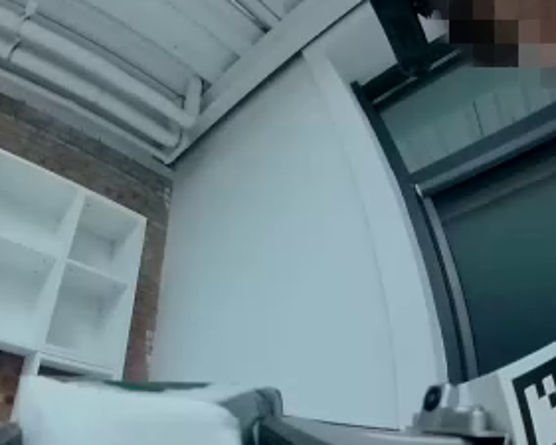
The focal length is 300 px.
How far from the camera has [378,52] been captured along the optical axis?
1.507 metres

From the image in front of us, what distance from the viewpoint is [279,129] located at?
4.791ft

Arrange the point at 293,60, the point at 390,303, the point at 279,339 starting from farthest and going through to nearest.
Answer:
1. the point at 293,60
2. the point at 279,339
3. the point at 390,303

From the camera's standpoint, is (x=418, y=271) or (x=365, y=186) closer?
(x=418, y=271)

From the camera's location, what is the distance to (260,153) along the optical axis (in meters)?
1.469

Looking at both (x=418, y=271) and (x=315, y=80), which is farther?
(x=315, y=80)

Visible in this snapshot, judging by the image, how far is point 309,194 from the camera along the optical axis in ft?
3.846

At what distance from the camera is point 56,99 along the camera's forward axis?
1255mm

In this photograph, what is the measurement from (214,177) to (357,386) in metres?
1.221

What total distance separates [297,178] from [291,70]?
2.343ft

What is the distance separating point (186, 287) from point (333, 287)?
2.358 ft

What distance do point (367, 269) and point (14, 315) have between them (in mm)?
1204

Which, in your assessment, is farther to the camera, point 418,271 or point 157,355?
point 157,355

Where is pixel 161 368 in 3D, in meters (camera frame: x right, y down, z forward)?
(-0.491, 0.668, 1.179)

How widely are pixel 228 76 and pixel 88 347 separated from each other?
1.626 m

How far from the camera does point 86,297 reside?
102.6cm

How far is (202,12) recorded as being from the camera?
1.500 metres

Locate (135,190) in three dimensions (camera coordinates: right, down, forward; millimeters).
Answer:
(-808, -214, 1634)

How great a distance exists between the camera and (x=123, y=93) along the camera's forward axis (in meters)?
1.432

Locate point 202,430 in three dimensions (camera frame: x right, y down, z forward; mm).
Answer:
(-14, 49, 59)

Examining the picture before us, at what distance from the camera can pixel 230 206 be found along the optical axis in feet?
4.681

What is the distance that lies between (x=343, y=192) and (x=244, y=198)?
1.559ft

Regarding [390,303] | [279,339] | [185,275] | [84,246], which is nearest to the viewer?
[390,303]
